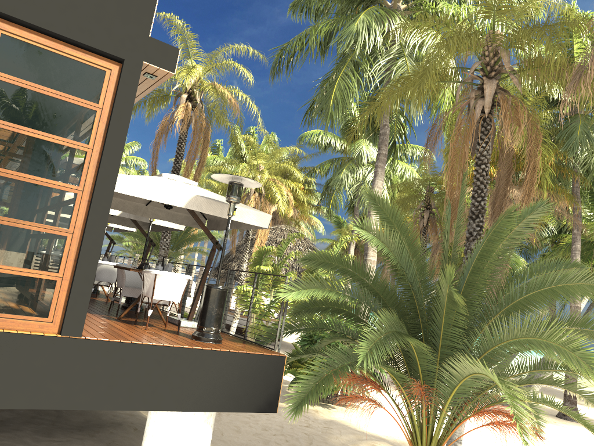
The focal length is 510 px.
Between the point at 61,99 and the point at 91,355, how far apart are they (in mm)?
2619

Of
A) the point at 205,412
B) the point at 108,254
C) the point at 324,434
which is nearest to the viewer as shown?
the point at 205,412

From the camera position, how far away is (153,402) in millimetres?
5573

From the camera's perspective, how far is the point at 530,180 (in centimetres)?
932

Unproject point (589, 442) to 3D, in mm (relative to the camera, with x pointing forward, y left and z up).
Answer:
(14967, -8516, -6675)

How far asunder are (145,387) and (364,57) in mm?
12294

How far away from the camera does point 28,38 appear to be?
5.08 meters

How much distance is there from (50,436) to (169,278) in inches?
109

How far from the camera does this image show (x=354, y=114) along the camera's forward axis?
3179cm

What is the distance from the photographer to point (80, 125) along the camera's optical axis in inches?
211

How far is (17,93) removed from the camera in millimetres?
5031

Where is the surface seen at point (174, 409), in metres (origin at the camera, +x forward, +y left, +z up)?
(5.70, 1.35, -2.17)

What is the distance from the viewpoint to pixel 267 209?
24210mm

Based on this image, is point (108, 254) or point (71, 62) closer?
point (71, 62)

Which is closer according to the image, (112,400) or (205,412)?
(112,400)

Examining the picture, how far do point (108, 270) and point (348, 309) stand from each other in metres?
4.62

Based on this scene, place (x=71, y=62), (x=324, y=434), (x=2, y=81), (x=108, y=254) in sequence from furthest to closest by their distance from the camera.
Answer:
1. (x=108, y=254)
2. (x=324, y=434)
3. (x=71, y=62)
4. (x=2, y=81)

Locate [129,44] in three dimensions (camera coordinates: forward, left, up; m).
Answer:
(5.56, 1.82, 1.82)

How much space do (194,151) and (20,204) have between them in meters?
16.2

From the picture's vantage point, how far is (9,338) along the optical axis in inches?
191

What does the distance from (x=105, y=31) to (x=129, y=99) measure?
2.40ft

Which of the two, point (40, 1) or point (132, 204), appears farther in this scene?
point (132, 204)

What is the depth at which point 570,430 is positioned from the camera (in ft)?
54.7
